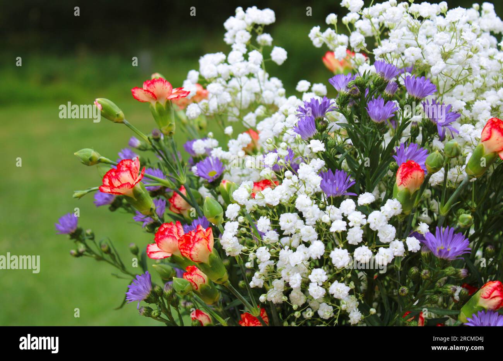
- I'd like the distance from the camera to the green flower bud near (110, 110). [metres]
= 0.56
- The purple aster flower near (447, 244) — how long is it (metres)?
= 0.03
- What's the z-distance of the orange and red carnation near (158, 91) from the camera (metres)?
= 0.55
